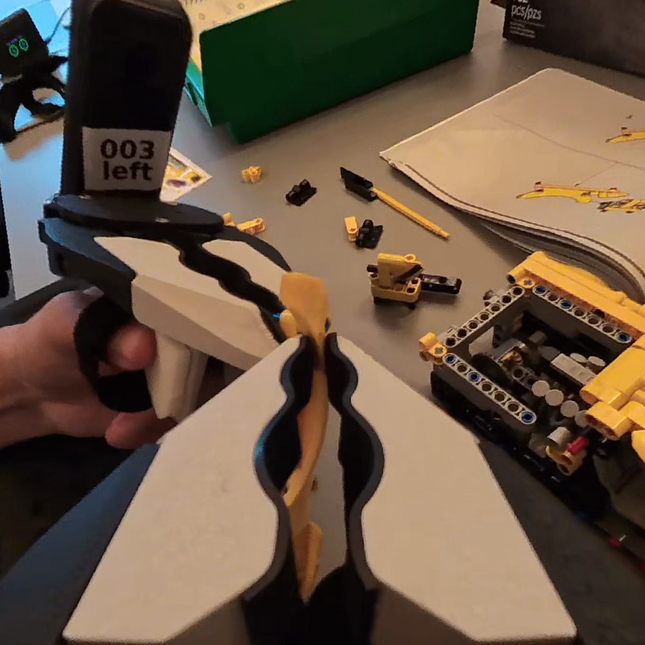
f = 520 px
What depth does the camera see the small yellow sub-assembly located at (402, 278) at? Reply in plain English.
The range from the camera to the small yellow sub-assembly located at (402, 278) is 32.8 cm.

How far from the camera would you say the green bin located at (342, 0) is? Reply in plain English.
Measured from the camera, the green bin located at (342, 0) is 49.1 cm away.

Which one is more in the foreground, point (219, 4) or the open instruction booklet located at (610, 181)? Reply in plain English.
From the camera's viewpoint, the closer of point (219, 4) and the open instruction booklet located at (610, 181) is the open instruction booklet located at (610, 181).

How far from the camera would you say point (6, 338) is? Reply in plain English.
The range from the camera to point (6, 338) is 25.5 cm.

Compared with point (162, 499), is point (596, 262) closer to the camera? Return a boolean.
False

How far away does point (417, 502) sit from the point where this was shot? Reply in plain English.
The distance from the camera to point (417, 502) is 8.0 cm.

Could you figure out which of point (612, 70) and point (124, 602) is farther away? Reply in plain English.
Out of point (612, 70) and point (124, 602), the one further from the camera is point (612, 70).

